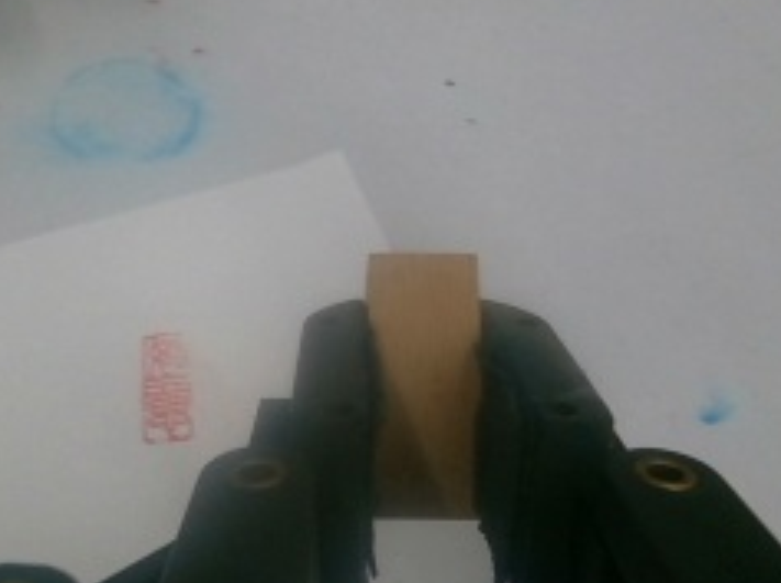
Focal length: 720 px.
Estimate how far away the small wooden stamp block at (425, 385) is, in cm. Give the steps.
Physical span ~ 3.8 cm
Edge pixels: (425, 255), (425, 515)
Span in pixels = 515 - 255 = 260 px
Depth = focal length * physical span / span in pixels = 720 * 3.8 / 260 = 10.5 cm
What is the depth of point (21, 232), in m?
0.21
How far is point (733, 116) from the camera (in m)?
0.27
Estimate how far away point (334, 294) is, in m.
0.22
